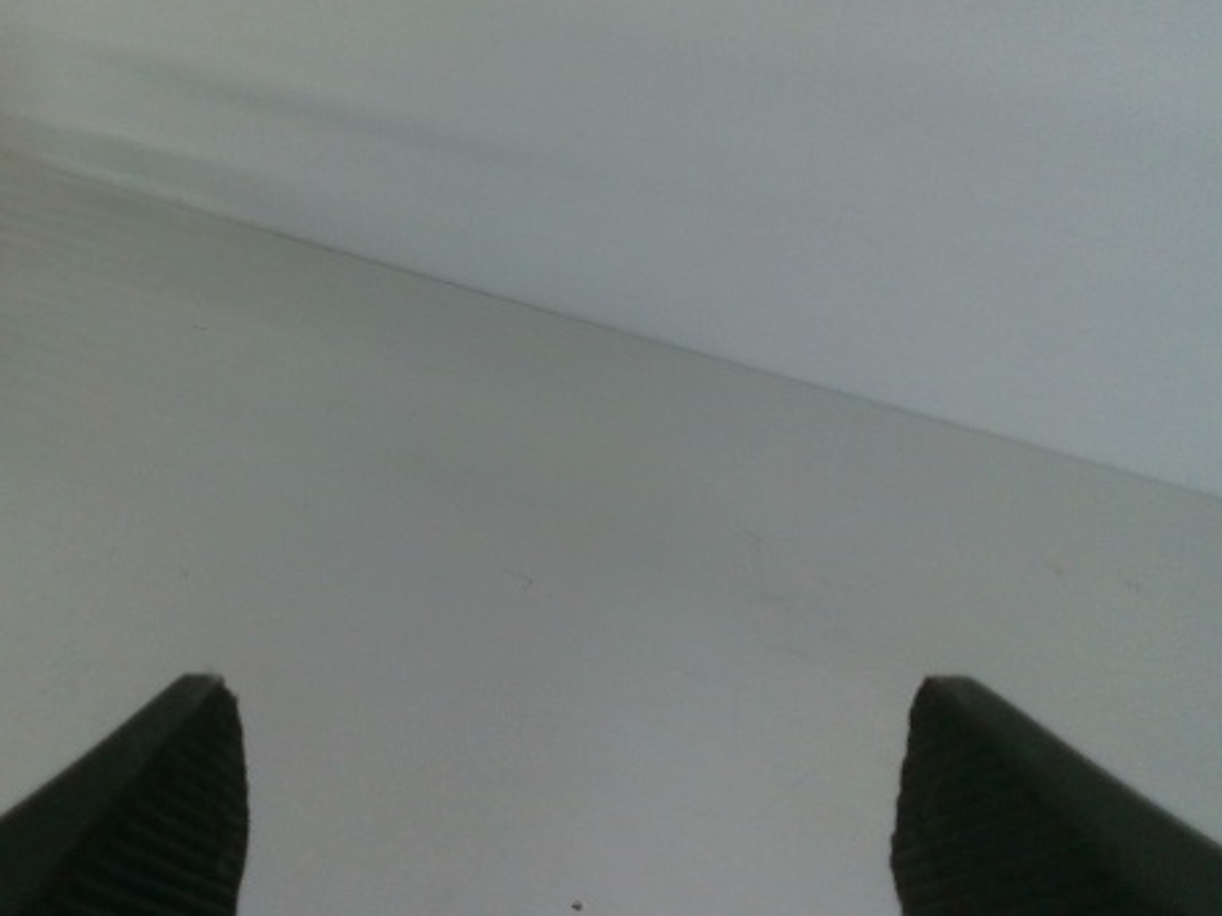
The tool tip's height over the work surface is 26.6 centimetres.
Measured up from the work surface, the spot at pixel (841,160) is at 12.2 centimetres.
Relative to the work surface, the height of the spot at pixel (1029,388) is 2.8 centimetres.
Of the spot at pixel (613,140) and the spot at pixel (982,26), the spot at pixel (982,26) is higher.
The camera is 36.2 centimetres above the work surface.
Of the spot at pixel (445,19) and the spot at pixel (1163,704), the spot at pixel (445,19) is higher.
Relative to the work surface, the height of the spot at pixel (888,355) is 2.6 centimetres.
